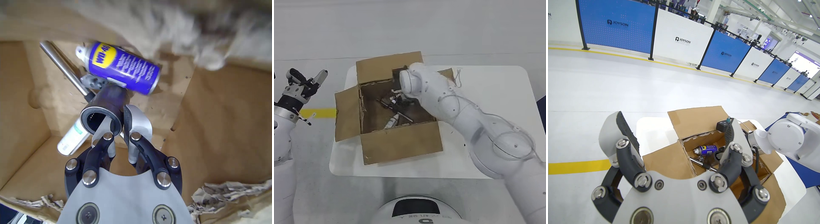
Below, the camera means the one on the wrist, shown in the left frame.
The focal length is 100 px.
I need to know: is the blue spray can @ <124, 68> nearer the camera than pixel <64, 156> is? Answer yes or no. Yes
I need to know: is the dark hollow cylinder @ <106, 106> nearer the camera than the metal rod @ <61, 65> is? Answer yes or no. Yes
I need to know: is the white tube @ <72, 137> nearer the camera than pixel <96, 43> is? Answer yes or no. No
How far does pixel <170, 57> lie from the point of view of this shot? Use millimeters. 151mm
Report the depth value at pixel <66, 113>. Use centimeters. 22.0cm
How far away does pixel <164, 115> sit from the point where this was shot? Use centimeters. 20.2cm
